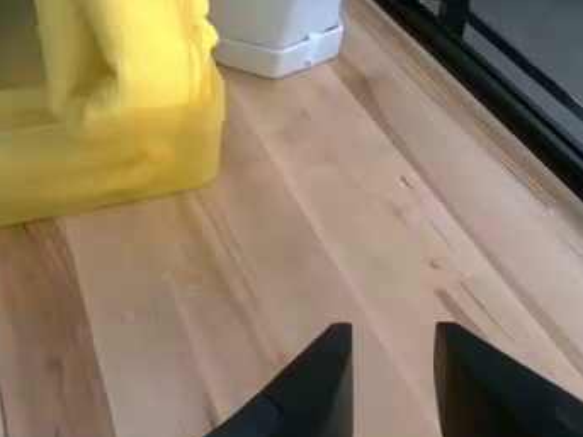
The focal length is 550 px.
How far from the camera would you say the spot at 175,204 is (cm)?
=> It's about 35.5 centimeters away.
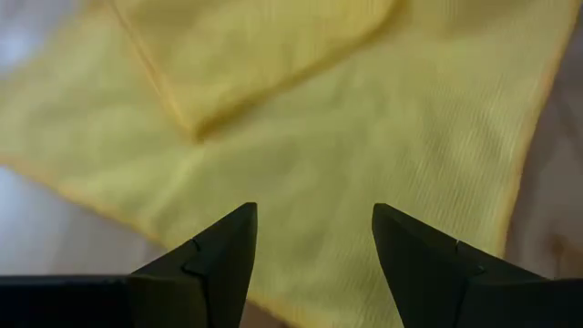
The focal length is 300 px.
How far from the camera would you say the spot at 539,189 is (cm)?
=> It's about 14.7 centimeters away.
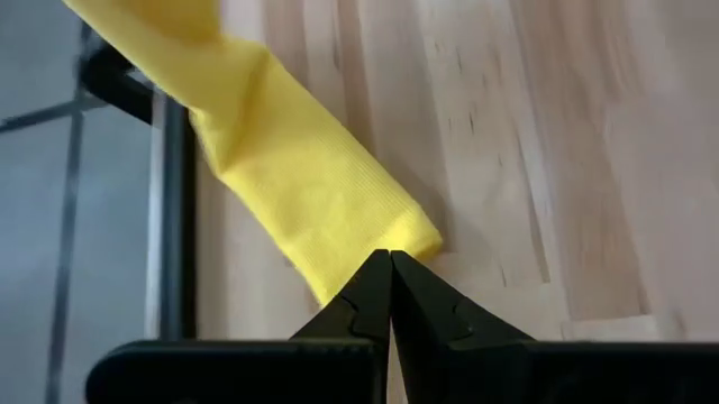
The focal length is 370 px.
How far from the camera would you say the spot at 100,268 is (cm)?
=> It's about 134.6 centimeters away.
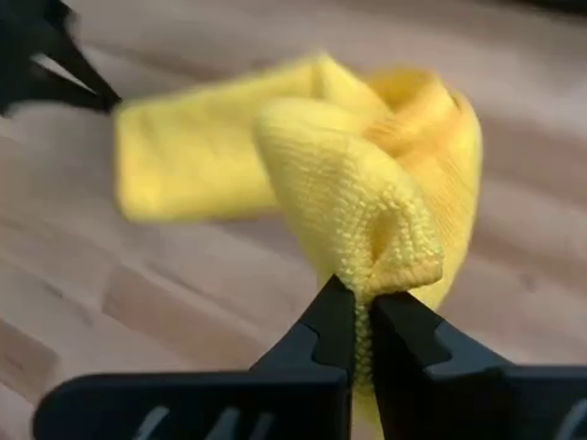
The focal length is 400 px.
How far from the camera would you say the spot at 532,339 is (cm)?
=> It's about 20.6 centimeters away.
